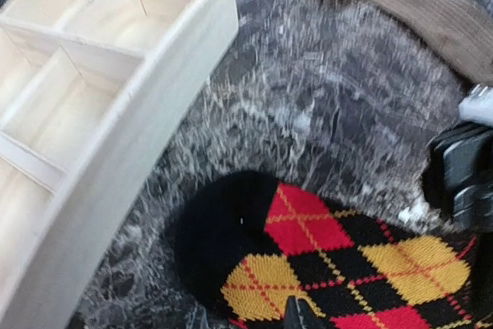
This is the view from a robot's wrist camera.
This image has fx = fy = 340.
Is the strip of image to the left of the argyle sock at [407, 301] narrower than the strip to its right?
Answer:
no
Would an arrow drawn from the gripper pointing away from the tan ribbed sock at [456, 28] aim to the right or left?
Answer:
left
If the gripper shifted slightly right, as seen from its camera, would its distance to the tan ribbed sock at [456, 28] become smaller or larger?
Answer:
smaller
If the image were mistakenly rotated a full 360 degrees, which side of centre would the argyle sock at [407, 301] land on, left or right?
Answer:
right
